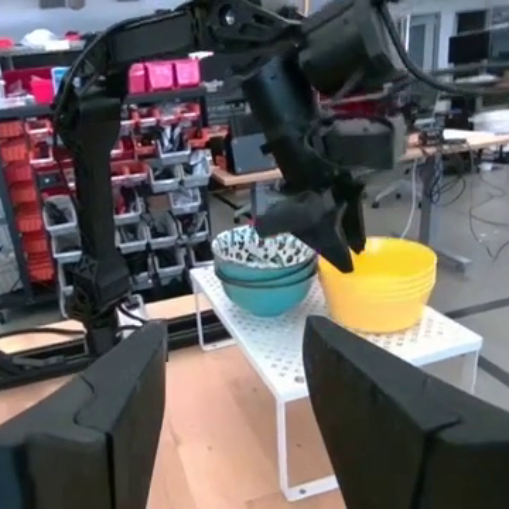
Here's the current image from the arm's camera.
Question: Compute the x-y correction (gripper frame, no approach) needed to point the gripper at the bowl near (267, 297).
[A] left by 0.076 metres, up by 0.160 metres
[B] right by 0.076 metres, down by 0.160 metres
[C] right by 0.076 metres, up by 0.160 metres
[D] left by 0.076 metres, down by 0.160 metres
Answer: [B] right by 0.076 metres, down by 0.160 metres

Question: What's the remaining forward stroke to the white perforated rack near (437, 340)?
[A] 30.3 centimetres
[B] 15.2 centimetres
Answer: [A] 30.3 centimetres

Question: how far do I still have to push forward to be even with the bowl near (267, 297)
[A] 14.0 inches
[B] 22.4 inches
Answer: [A] 14.0 inches

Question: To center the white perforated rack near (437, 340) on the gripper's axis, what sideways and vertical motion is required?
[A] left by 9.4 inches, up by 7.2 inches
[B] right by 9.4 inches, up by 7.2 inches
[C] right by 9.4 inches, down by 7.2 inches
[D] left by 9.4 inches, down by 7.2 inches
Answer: [C] right by 9.4 inches, down by 7.2 inches

